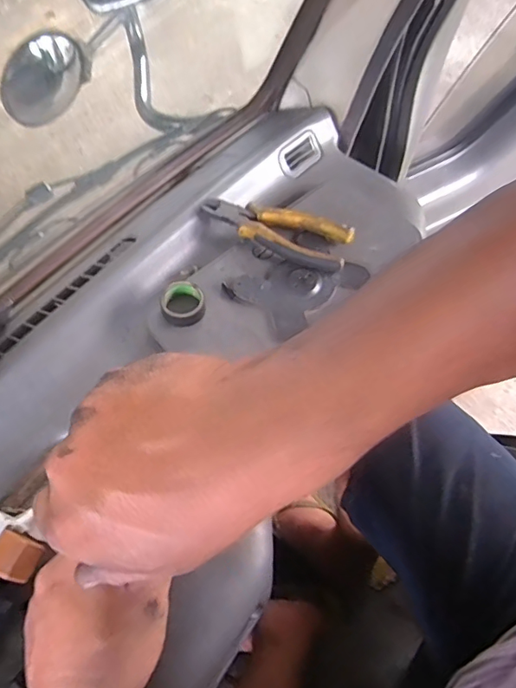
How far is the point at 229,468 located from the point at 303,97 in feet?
1.873

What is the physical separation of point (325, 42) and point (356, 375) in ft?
1.637

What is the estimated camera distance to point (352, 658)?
75.1cm

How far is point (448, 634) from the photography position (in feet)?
1.671

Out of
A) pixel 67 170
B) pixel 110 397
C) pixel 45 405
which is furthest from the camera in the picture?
pixel 67 170

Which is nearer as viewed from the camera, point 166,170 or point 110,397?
point 110,397

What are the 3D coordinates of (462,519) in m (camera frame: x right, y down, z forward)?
(0.209, 0.179, 0.510)

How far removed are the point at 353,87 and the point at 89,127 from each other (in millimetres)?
2121

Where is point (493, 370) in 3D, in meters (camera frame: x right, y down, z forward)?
(0.105, 0.012, 0.222)

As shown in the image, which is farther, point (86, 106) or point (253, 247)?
point (86, 106)

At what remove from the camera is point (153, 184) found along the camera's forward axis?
605 millimetres

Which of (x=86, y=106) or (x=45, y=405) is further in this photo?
(x=86, y=106)

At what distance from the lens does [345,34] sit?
1.765ft

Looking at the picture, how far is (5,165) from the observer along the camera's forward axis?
2322 mm

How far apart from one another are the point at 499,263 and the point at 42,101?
29.20 inches

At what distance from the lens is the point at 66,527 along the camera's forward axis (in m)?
0.210

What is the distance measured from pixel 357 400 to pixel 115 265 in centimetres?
36.1

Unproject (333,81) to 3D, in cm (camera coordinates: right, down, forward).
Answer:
(9.0, -31.2, 59.1)

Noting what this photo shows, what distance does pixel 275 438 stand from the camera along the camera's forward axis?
20.8 cm

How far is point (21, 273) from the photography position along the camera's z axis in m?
0.511

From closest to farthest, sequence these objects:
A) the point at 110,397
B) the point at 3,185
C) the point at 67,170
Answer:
the point at 110,397
the point at 3,185
the point at 67,170

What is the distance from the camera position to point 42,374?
0.439 meters

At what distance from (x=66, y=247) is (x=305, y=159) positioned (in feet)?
0.972
